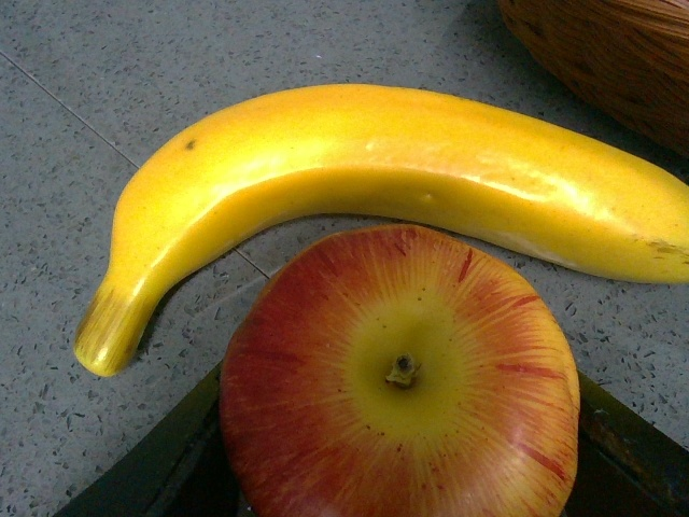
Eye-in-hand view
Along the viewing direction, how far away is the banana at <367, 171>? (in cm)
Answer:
about 12.6 centimeters
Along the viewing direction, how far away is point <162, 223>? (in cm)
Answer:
about 12.6 centimeters
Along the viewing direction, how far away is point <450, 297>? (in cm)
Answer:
about 7.5 centimeters
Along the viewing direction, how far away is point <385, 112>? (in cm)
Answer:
about 12.6 centimeters
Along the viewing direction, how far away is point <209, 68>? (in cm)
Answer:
about 19.2 centimeters
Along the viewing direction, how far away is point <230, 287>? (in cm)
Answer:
about 14.7 centimeters
